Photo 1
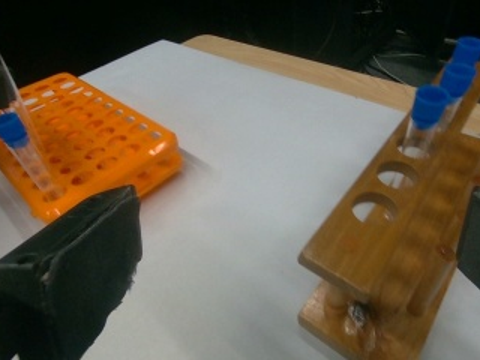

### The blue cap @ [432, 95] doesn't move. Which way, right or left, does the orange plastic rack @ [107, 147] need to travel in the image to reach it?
right

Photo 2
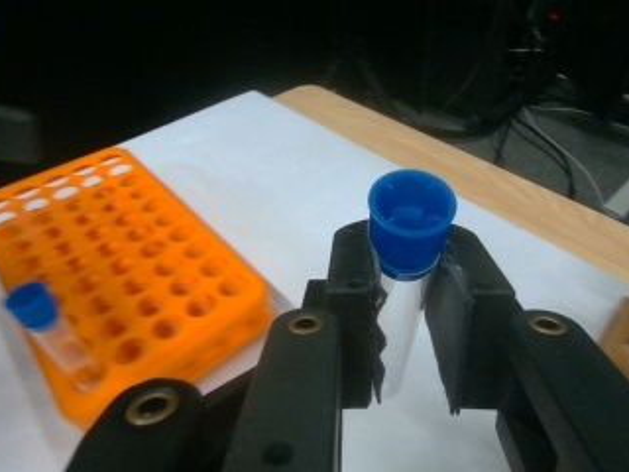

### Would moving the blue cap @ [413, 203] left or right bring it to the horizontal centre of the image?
left

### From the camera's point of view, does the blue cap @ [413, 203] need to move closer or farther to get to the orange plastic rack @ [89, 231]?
farther

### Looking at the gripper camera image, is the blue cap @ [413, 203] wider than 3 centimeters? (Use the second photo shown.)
no

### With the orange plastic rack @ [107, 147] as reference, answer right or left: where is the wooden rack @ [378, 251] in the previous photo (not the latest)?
right

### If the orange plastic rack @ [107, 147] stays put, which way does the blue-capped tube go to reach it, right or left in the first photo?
right

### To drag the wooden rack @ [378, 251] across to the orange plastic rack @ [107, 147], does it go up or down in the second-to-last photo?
up

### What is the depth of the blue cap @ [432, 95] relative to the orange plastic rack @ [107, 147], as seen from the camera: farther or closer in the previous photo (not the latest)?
closer

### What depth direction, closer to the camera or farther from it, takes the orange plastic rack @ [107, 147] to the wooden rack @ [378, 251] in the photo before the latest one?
closer

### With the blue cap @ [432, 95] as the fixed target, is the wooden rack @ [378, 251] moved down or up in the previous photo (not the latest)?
up

